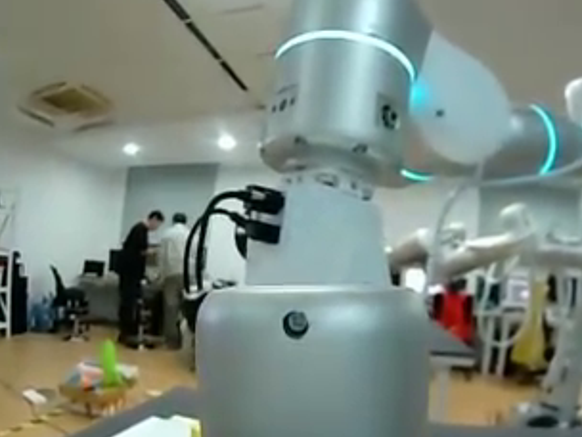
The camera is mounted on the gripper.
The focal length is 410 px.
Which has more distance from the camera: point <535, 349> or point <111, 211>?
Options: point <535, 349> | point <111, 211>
point <111, 211>
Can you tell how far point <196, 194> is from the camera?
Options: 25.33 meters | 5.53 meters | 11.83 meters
5.53 meters
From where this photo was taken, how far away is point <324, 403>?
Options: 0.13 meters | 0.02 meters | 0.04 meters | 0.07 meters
0.07 meters
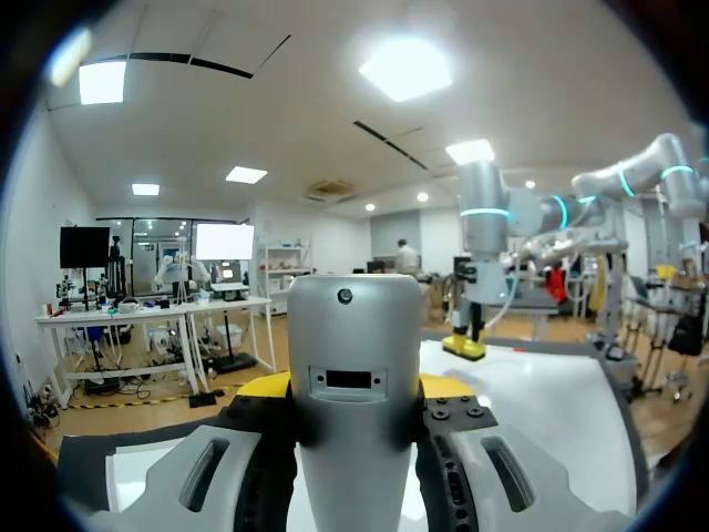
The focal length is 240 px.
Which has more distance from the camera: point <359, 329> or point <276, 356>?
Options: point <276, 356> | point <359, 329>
point <276, 356>
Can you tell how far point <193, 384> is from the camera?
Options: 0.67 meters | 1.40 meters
1.40 meters
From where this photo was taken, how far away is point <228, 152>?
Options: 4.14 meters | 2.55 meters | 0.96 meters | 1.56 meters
2.55 meters
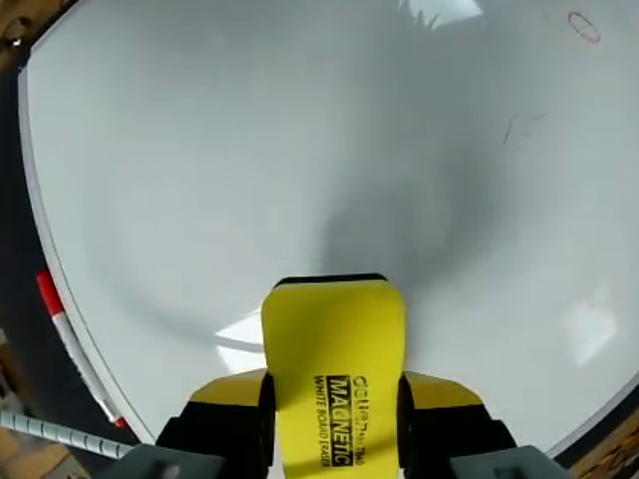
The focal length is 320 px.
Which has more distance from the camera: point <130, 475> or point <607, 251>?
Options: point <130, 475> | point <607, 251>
point <607, 251>
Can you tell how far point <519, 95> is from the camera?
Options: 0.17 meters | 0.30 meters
0.17 meters
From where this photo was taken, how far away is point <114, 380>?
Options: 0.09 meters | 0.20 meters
0.20 meters
